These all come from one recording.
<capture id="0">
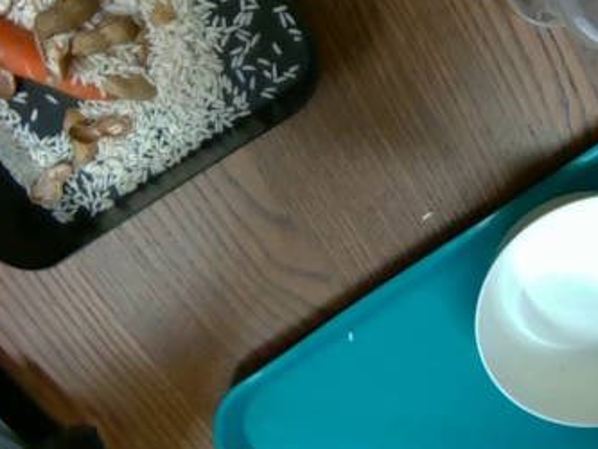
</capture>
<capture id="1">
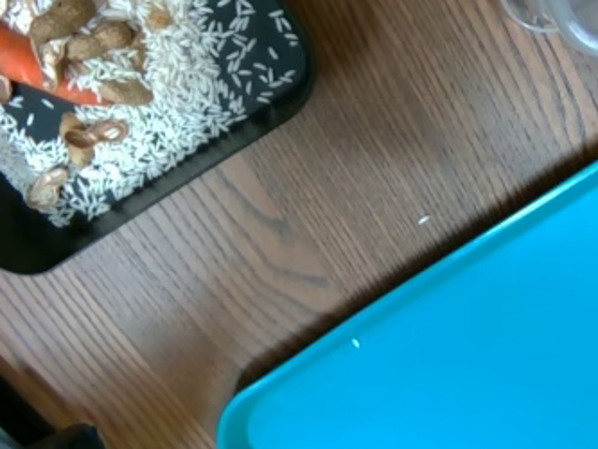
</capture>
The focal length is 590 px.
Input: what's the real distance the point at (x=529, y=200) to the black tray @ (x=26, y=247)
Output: 26cm.
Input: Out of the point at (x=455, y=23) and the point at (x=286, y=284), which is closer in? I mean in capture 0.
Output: The point at (x=455, y=23).
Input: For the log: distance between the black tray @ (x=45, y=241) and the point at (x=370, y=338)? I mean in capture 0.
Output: 18cm.
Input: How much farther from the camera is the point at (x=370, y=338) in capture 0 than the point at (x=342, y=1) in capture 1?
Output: 5cm.
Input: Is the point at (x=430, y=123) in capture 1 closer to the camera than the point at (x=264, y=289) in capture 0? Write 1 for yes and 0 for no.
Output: 1
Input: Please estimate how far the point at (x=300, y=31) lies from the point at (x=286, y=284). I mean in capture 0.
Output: 13cm.
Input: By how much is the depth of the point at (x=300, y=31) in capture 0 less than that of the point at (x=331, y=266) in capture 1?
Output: 4cm.
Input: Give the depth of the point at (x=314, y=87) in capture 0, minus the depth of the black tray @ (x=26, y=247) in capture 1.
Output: -5cm.
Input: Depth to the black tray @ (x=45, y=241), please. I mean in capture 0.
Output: 33cm.
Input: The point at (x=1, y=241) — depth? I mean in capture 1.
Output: 32cm.
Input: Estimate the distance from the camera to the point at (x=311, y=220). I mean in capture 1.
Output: 31cm.
